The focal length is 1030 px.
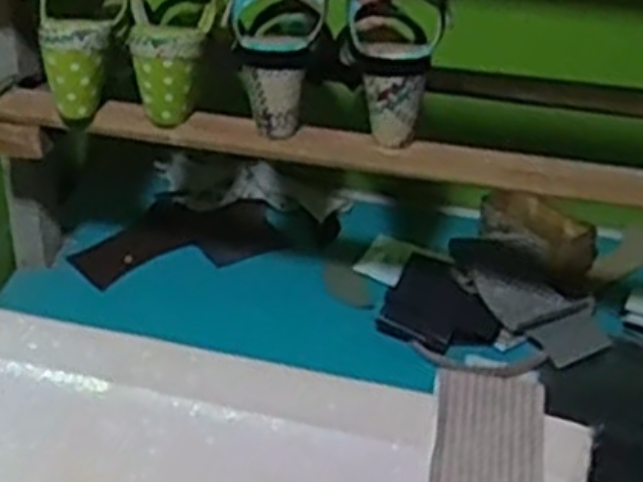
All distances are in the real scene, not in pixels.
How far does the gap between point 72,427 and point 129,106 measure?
0.309 meters

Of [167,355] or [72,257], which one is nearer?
[167,355]

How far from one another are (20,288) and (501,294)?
20.66 inches

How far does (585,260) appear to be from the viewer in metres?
1.154

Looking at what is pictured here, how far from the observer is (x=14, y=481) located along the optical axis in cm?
72.3

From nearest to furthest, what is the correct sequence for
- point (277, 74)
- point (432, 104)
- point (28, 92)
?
point (277, 74)
point (28, 92)
point (432, 104)

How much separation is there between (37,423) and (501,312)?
50.2 centimetres

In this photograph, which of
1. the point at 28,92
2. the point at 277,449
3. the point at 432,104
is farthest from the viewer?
the point at 432,104

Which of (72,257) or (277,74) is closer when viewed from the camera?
(277,74)

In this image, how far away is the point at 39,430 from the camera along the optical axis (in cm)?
75.5

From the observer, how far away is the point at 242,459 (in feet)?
2.452

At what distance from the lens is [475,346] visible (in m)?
1.049

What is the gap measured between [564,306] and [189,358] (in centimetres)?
45.7

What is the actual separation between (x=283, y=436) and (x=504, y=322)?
367 millimetres

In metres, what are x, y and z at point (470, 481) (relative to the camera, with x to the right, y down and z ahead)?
(0.103, 0.167, 0.742)

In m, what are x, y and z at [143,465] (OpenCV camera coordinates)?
(-0.128, 0.161, 0.740)

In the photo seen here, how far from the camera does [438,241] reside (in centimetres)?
125.1

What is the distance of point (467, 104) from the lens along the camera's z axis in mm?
1052

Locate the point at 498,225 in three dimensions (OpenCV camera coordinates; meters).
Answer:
(0.204, -0.019, 1.214)

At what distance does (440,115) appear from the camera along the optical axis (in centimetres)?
108.8

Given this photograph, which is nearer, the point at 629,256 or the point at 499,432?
the point at 499,432

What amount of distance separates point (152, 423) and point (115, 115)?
298mm

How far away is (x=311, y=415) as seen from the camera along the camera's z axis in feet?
2.566
